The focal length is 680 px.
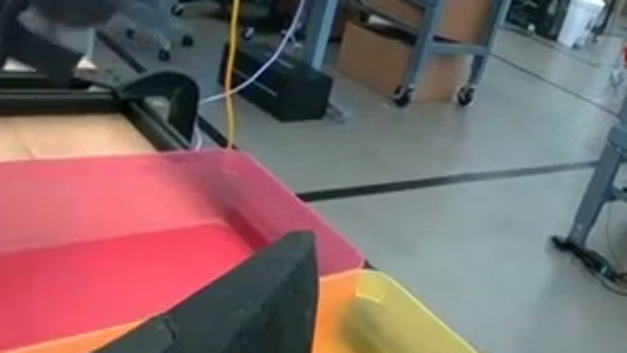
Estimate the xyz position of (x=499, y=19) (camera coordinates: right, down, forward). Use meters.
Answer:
(1.080, -0.907, 3.797)

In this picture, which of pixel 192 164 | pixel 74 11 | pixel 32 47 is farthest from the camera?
pixel 192 164

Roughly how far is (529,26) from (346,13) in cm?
202.1

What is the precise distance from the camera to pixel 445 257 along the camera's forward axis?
238.2cm

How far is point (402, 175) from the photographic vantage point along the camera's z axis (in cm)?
293.7

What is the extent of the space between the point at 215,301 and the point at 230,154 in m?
0.497

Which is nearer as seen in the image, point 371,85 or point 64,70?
point 64,70

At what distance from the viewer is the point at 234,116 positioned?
309.1 cm

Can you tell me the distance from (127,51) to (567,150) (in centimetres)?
244.2

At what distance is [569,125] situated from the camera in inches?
169.27

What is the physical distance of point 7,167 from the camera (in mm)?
477

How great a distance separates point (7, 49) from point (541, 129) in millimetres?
3928

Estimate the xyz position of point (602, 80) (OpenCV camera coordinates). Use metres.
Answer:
(2.224, -0.734, 4.955)

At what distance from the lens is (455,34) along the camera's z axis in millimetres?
3778

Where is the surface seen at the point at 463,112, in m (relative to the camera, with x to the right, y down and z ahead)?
(0.906, -0.385, 3.987)

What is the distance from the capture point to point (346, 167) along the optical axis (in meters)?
2.898

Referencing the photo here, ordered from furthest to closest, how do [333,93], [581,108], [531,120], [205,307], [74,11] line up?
[581,108] > [531,120] > [333,93] > [74,11] > [205,307]

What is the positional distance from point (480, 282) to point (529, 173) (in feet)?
3.978

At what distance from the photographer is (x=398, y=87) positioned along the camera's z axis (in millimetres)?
3818

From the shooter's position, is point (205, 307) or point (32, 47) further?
point (32, 47)

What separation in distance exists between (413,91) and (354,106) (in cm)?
38.2

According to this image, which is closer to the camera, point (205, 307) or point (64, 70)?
point (205, 307)

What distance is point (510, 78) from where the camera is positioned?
4.949 metres
